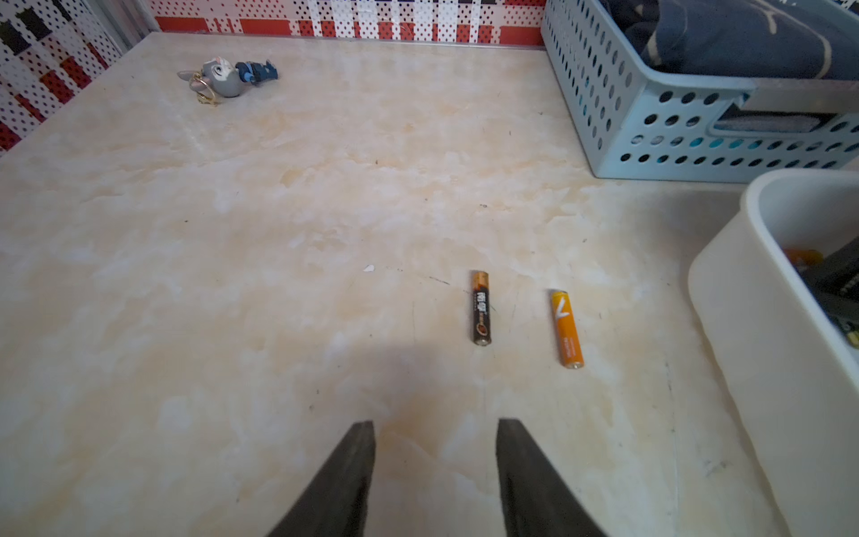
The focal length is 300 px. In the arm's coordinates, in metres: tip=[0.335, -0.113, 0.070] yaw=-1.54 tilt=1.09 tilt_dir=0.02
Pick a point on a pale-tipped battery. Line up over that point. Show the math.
Pale-tipped battery: pixel (481, 334)
Going straight down, the gripper lands at: (430, 457)
Gap right in the image ≈ 0.029 m
Gap up in the image ≈ 0.056 m
Image right, in the arm's axes = (cos(yaw), sin(yaw)) = (cos(-1.54), sin(-1.54)) = (0.031, -1.000)
Image up, in the arm's axes = (-sin(yaw), cos(yaw)) = (1.000, 0.031)
Move = gap right · image right + gap up · image up = 0.029 · (0.031, -1.000) + 0.056 · (1.000, 0.031) = (0.057, -0.027) m
New position = tip + move = (0.335, -0.113) + (0.057, -0.027) = (0.392, -0.140) m
Distance to move = √(0.057² + (-0.027)²) = 0.063 m
Lined up already (within 0.02 m)? 0.063 ≥ 0.02, so no
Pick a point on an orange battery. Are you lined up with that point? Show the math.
Orange battery: pixel (568, 336)
Going straight down, the gripper lands at: (430, 457)
Gap right in the image ≈ 0.079 m
Gap up in the image ≈ 0.056 m
Image right, in the arm's axes = (cos(yaw), sin(yaw)) = (cos(-1.54), sin(-1.54)) = (0.031, -1.000)
Image up, in the arm's axes = (-sin(yaw), cos(yaw)) = (1.000, 0.031)
Move = gap right · image right + gap up · image up = 0.079 · (0.031, -1.000) + 0.056 · (1.000, 0.031) = (0.058, -0.077) m
New position = tip + move = (0.335, -0.113) + (0.058, -0.077) = (0.393, -0.190) m
Distance to move = √(0.058² + (-0.077)²) = 0.096 m
Lined up (within 0.02 m)? 0.096 ≥ 0.02, so no
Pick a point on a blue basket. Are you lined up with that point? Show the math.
Blue basket: pixel (645, 114)
Going straight down, the gripper lands at: (430, 457)
Gap right in the image ≈ 0.144 m
Gap up in the image ≈ 0.183 m
Image right, in the arm's axes = (cos(yaw), sin(yaw)) = (cos(-1.54), sin(-1.54)) = (0.031, -1.000)
Image up, in the arm's axes = (-sin(yaw), cos(yaw)) = (1.000, 0.031)
Move = gap right · image right + gap up · image up = 0.144 · (0.031, -1.000) + 0.183 · (1.000, 0.031) = (0.187, -0.138) m
New position = tip + move = (0.335, -0.113) + (0.187, -0.138) = (0.522, -0.251) m
Distance to move = √(0.187² + (-0.138)²) = 0.232 m
Lined up (within 0.02 m)? 0.232 ≥ 0.02, so no
